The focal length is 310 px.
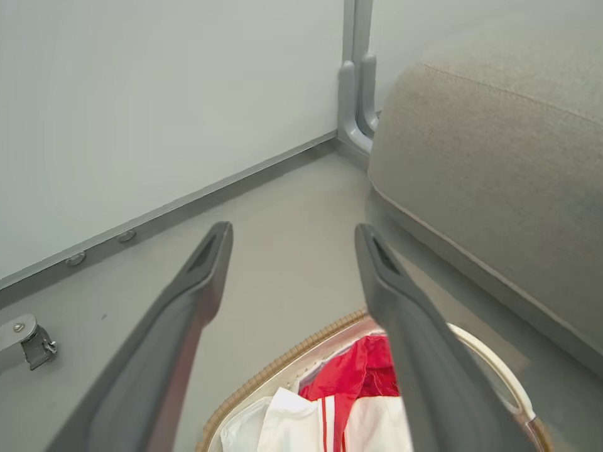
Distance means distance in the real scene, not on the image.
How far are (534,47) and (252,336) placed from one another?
0.57m

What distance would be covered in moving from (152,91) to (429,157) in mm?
449

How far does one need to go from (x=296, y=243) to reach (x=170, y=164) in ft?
0.98

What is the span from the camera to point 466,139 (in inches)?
15.57

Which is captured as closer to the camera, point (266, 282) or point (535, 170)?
point (535, 170)

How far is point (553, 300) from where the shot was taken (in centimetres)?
38.3

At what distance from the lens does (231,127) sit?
62.6cm

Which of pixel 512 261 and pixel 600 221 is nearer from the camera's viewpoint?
pixel 600 221

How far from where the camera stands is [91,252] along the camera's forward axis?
2.141ft

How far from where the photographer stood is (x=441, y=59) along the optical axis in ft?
1.41

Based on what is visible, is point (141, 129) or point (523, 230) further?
point (141, 129)

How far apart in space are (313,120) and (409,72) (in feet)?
1.04

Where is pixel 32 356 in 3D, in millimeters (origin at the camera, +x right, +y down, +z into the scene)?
(-431, 209, 442)

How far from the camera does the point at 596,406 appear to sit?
1.394ft

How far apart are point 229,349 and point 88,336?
266 millimetres

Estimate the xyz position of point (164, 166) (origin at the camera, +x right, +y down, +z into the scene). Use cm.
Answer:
(-26.6, -11.7, 58.3)

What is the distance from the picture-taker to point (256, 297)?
1.858 feet

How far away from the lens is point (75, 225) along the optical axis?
538mm

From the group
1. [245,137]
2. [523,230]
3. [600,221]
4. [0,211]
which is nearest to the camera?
[600,221]

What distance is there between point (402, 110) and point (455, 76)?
8.0 centimetres

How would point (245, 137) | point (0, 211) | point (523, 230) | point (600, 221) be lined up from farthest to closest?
point (245, 137), point (0, 211), point (523, 230), point (600, 221)

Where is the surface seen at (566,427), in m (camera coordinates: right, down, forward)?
(0.369, 0.280, 0.407)

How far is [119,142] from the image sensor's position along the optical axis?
20.04 inches
